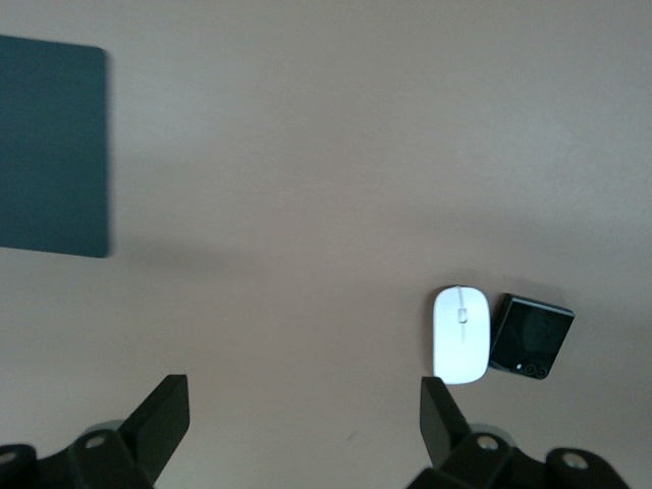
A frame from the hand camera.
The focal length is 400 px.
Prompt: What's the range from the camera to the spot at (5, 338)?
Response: The camera is 43.8 cm from the spot at (5, 338).

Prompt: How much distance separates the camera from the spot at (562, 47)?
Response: 37.2 cm from the camera.

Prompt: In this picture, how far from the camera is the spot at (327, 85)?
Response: I'd estimate 38.0 cm.

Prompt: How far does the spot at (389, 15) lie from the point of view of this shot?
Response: 36.6 cm or so.

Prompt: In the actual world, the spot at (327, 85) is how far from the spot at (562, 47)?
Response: It comes to 22.6 cm.

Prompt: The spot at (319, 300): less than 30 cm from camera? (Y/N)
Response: N

